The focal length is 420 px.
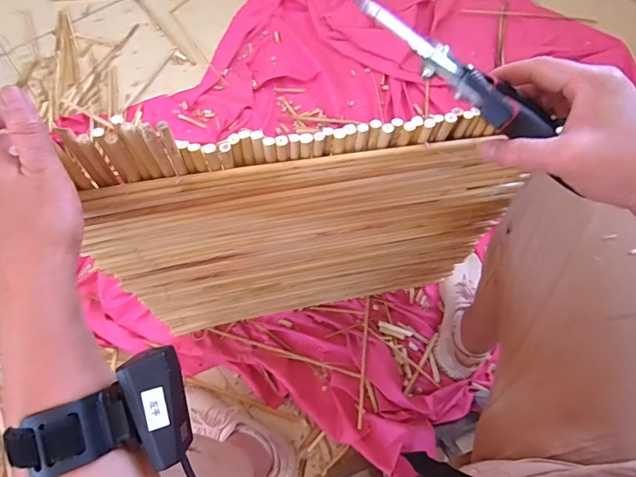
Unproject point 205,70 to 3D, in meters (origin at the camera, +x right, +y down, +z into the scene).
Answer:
(-0.262, -0.389, 0.966)

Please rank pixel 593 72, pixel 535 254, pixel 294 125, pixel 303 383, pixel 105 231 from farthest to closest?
1. pixel 294 125
2. pixel 303 383
3. pixel 535 254
4. pixel 105 231
5. pixel 593 72

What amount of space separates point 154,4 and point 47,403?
1.074m

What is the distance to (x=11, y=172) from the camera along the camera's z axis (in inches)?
9.90

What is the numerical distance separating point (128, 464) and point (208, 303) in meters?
0.351

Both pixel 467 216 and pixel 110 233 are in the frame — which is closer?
pixel 110 233

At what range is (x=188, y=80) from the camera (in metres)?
0.957

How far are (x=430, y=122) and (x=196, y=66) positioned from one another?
0.779 meters

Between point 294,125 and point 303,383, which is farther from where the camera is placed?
point 294,125

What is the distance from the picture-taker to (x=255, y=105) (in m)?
0.924

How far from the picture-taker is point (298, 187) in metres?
0.376

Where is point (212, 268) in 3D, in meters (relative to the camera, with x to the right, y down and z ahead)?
(-0.124, 0.035, 0.488)

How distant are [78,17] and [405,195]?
100.1cm

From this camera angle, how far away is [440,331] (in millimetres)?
745

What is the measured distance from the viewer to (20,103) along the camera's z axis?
25.4cm

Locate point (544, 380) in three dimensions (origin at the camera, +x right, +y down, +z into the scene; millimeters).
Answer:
(226, 141, 415)

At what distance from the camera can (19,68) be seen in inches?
37.54

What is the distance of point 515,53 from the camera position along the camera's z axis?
0.982m

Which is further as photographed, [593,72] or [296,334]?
[296,334]

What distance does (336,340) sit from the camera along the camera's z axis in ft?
2.408

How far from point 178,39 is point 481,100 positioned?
0.951m

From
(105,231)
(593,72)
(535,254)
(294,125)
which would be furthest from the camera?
(294,125)

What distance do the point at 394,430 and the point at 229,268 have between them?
390 millimetres
